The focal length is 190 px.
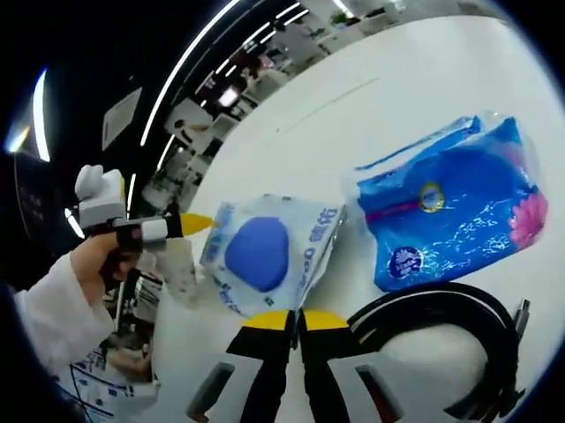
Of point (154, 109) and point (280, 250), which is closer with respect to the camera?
point (280, 250)

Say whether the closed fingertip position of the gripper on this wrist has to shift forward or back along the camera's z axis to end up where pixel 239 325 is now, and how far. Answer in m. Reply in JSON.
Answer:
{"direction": "forward", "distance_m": 0.038}

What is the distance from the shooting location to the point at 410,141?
0.131 meters

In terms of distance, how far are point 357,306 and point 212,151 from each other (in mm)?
3379

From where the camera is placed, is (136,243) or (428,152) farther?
(136,243)

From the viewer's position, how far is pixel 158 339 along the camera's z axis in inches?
13.43

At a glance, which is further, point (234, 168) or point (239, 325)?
point (234, 168)

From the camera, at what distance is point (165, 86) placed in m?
2.488

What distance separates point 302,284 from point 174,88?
18.060 feet

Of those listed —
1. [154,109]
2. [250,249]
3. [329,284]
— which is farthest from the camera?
[154,109]

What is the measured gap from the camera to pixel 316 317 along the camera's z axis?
90 millimetres

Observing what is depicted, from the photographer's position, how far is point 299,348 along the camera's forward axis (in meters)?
0.112

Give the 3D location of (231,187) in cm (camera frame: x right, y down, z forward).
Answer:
(-13.1, -7.2, 38.6)

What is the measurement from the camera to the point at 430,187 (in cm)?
8.8

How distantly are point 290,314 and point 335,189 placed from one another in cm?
11.6

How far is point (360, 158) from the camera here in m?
0.165

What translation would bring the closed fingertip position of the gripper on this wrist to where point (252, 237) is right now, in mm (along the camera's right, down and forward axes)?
(-54, -37, 73)

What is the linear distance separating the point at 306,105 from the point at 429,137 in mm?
301

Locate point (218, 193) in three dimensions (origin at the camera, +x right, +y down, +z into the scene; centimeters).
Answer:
(-18.6, -6.8, 44.4)

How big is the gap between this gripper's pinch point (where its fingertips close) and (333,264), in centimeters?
3.0

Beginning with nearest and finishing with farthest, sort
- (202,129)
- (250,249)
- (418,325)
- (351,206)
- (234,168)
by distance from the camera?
(418,325) < (351,206) < (250,249) < (234,168) < (202,129)

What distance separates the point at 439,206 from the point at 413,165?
1.19 inches

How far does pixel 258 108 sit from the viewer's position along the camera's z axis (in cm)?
78.5

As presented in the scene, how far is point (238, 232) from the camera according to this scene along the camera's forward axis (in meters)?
0.228

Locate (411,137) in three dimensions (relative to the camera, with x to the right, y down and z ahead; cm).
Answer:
(10.8, -7.5, 13.1)

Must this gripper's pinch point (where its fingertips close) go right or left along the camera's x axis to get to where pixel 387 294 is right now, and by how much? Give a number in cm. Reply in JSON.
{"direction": "right", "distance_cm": 3.8}

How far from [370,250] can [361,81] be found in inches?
11.96
